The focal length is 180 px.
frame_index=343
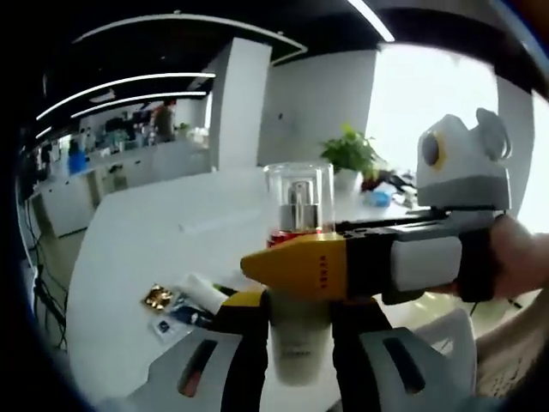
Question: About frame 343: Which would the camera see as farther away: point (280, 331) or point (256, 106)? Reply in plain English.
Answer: Measured from the camera, the farther of point (280, 331) and point (256, 106) is point (256, 106).

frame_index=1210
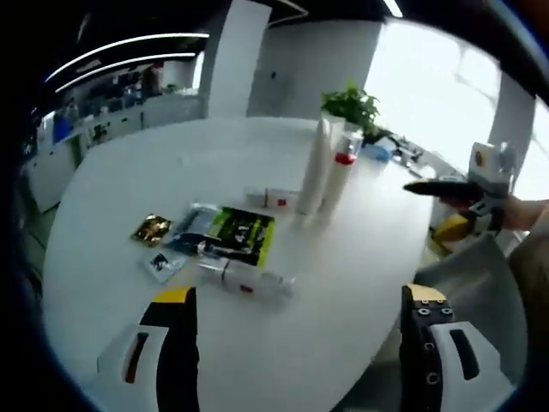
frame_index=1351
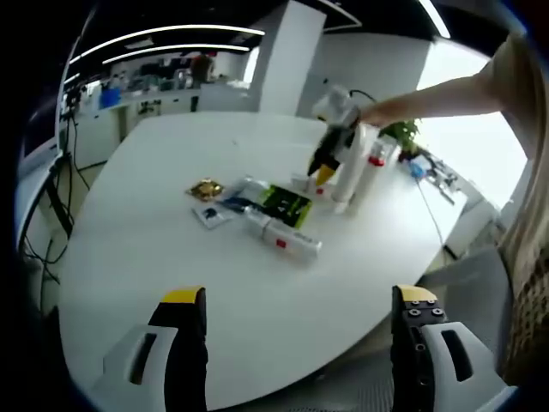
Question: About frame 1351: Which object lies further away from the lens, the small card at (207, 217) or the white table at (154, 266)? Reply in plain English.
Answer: Of the small card at (207, 217) and the white table at (154, 266), the camera is farther from the small card.

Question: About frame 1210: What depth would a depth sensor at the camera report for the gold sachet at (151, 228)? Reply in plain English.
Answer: The range from the camera to the gold sachet at (151, 228) is 0.8 ft.

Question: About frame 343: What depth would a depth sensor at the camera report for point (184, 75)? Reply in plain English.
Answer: Point (184, 75) sits 9.5 ft from the camera.

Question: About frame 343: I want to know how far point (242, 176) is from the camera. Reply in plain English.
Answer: The picture puts point (242, 176) at a depth of 3.4 ft.

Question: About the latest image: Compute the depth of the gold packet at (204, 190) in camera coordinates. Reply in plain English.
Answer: The distance between the lens and the gold packet at (204, 190) is 1.1 ft.

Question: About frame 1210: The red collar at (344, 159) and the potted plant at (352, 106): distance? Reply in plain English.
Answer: The distance from the red collar at (344, 159) to the potted plant at (352, 106) is 2.6 ft.

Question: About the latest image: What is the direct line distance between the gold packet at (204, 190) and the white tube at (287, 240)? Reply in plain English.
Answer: The segment joining the gold packet at (204, 190) and the white tube at (287, 240) has a length of 0.6 ft.

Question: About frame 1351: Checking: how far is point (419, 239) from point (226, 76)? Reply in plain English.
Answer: The segment joining point (419, 239) and point (226, 76) has a length of 14.4 ft.

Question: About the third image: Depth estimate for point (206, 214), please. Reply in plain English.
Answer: Seen from the camera, point (206, 214) lies at a depth of 0.9 ft.

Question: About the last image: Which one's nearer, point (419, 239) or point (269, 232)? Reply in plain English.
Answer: Comparing point (419, 239) with point (269, 232), the nearer to the camera is point (269, 232).

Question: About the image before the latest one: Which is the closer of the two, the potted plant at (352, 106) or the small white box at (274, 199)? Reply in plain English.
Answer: Looking at the potted plant at (352, 106) and the small white box at (274, 199), what sits nearer the lens is the small white box.

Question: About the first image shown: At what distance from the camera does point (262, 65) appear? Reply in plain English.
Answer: Point (262, 65) lies at roughly 7.0 ft from the camera.

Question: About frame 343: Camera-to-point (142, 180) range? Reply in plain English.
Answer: The estimated depth of point (142, 180) from the camera is 5.2 ft.

